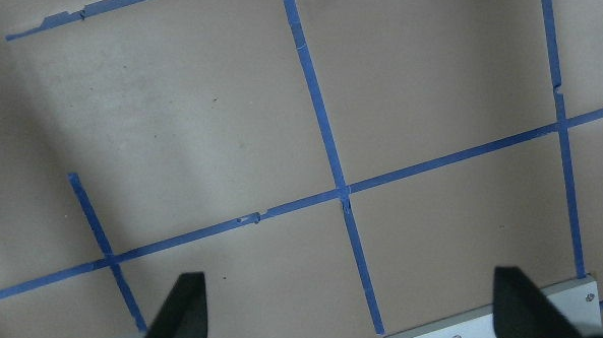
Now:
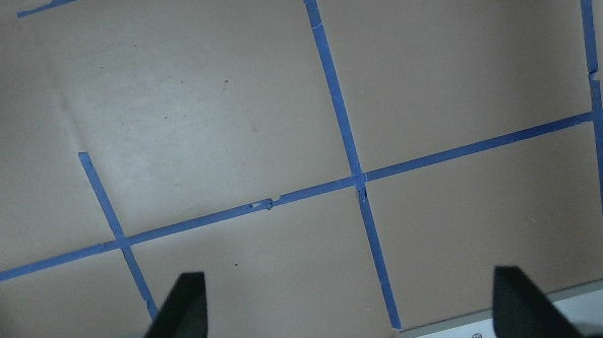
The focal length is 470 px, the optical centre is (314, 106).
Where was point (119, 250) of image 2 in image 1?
[108, 268]
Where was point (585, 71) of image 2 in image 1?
[550, 85]
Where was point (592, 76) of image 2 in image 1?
[556, 90]
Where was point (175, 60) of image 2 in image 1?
[164, 80]
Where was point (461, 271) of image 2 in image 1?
[440, 276]
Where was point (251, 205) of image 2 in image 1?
[239, 219]
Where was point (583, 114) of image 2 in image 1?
[549, 125]
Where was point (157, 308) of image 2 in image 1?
[147, 323]
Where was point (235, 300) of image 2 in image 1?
[224, 313]
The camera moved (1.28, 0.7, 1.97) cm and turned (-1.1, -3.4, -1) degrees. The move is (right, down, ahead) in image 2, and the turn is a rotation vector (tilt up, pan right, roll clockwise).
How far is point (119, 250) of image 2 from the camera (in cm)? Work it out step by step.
Same point in image 1: (108, 268)
Lens distortion: small
With the camera's turn undone = (108, 268) rotated by (1.1, 3.4, 1) degrees = (139, 251)
Parallax in x = 139 - 119 = 20 px
Pixels from centre = 139 - 314 = -175 px
Depth = (focal length × move right - pixels from centre × move ahead) / parallax = (470 × 1.28 - (-175) × 1.97) / 20 = (601.6 - (-344.75)) / 20 = 946.35 / 20 = 47.3 cm
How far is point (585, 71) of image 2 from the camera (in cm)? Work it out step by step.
Same point in image 1: (550, 85)
Lens distortion: small
With the camera's turn undone = (550, 85) rotated by (1.1, 3.4, 1) degrees = (587, 80)
Parallax in y = 80 - 71 = 9 px, too small to triangulate
Estimated depth ≈ 44.0 cm
